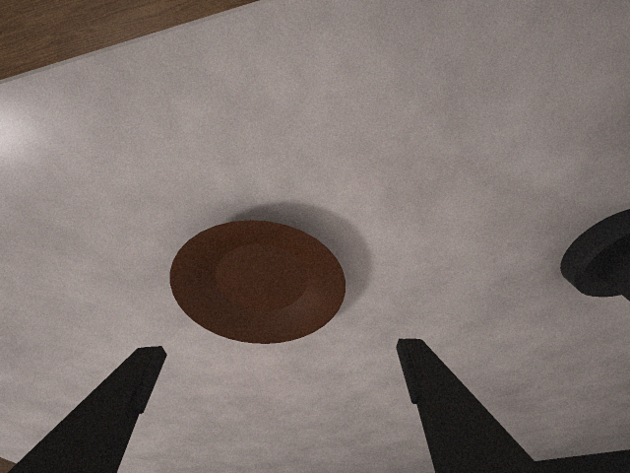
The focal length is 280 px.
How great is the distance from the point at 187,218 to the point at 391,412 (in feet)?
1.38

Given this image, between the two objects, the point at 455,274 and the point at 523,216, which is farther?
the point at 455,274

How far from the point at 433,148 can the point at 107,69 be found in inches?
8.18

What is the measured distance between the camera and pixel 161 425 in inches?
16.80

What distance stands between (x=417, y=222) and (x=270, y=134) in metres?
0.14

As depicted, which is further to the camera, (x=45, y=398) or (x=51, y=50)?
(x=51, y=50)

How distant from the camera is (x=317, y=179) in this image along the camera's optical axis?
20.5cm

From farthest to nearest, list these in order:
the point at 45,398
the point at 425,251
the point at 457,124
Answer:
the point at 45,398 > the point at 425,251 > the point at 457,124

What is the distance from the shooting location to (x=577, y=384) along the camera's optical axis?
0.41m

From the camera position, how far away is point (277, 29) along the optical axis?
15.2 centimetres

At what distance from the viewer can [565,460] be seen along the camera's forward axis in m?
0.59

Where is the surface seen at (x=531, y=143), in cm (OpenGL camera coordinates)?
(15.2, 6.5, -19.5)

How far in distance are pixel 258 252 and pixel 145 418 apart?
37.0 cm

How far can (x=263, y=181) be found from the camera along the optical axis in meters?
0.20

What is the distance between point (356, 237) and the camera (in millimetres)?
237

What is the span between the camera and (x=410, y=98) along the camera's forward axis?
0.575 feet

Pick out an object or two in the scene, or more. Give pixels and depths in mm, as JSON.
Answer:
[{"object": "plate", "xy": [257, 282], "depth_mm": 256}]

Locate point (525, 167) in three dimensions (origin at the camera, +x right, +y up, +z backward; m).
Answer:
(0.155, 0.051, -0.206)
